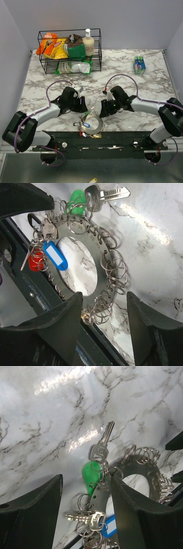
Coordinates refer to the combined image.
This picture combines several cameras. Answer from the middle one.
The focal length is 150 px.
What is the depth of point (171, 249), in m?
0.12
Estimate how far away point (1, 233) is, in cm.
31.5
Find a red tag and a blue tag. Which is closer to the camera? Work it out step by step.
Red tag: pixel (34, 262), depth ~ 25.1 cm
Blue tag: pixel (55, 255), depth ~ 21.9 cm
Depths: 21.9 < 25.1
Closer: blue tag
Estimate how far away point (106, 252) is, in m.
0.16
